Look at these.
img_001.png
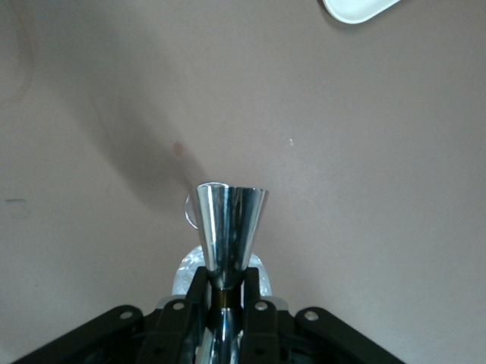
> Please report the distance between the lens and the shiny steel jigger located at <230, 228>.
about 135 mm
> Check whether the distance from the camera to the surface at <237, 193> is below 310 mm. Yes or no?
yes
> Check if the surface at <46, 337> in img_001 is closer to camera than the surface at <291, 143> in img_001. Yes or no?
no
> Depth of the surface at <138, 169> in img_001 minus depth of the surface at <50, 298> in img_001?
about -53 mm
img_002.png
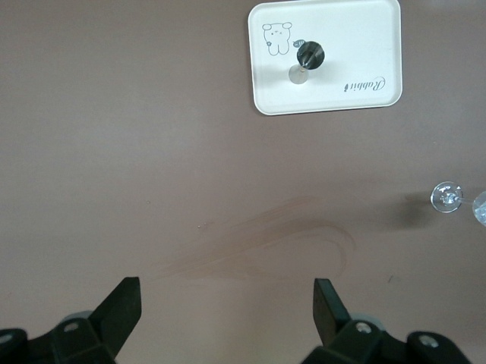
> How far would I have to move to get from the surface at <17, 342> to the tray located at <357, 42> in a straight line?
about 683 mm
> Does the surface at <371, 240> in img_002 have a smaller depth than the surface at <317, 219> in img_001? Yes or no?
no
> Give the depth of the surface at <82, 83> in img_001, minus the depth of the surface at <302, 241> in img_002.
-365 mm
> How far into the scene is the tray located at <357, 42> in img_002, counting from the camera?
about 600 mm
